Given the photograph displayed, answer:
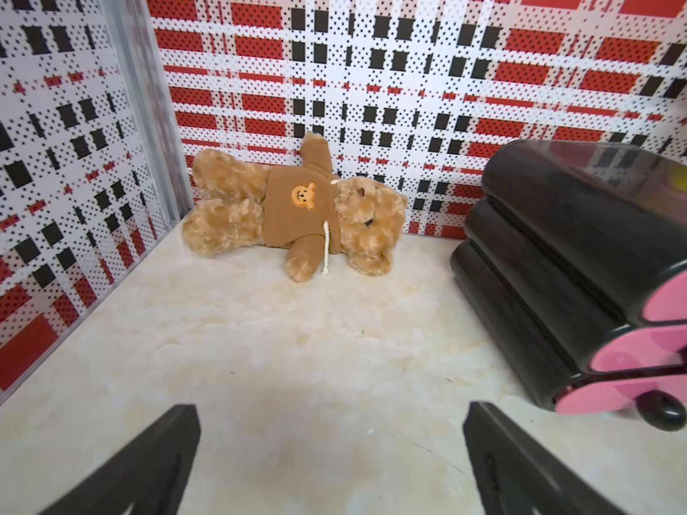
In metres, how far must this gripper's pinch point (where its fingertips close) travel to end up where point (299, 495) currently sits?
0.166

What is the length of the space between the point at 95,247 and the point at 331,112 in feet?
1.239

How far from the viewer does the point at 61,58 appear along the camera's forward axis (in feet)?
0.983

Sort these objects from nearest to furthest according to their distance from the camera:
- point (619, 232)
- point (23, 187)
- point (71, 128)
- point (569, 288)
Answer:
1. point (619, 232)
2. point (569, 288)
3. point (23, 187)
4. point (71, 128)

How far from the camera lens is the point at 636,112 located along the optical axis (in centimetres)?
42.4

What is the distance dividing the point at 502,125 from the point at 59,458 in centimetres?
61.0

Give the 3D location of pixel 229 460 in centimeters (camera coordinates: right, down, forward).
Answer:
(-9.0, 14.8, 22.2)

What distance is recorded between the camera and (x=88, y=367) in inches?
10.26

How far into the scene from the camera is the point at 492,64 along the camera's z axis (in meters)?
0.402

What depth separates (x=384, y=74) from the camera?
41.6 cm

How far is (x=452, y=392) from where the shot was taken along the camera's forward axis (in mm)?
290

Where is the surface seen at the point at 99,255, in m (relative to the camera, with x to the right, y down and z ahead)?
(-0.329, -0.003, 0.372)

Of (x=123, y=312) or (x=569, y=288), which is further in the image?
(x=123, y=312)

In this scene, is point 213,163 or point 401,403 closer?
point 401,403

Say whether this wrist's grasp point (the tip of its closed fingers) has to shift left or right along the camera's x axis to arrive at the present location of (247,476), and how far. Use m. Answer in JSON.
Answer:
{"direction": "left", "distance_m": 0.068}

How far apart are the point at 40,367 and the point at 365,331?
1.043 ft

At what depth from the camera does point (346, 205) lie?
0.377m

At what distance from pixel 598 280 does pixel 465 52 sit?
326 millimetres

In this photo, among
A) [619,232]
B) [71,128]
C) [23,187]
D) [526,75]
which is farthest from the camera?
[526,75]

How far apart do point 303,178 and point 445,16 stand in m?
0.265

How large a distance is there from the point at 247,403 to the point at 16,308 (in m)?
0.260

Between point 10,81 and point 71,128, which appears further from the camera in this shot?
point 71,128

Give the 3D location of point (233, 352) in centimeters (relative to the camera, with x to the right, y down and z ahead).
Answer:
(-11.3, 9.1, 29.0)

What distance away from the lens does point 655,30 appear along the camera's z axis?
37.2cm

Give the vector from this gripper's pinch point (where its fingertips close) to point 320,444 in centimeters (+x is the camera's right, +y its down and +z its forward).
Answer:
(-1.5, 9.5, 14.3)

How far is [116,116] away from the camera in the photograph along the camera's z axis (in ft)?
1.251

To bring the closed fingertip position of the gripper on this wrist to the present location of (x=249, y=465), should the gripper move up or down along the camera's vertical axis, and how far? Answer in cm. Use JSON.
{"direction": "down", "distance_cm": 10.1}
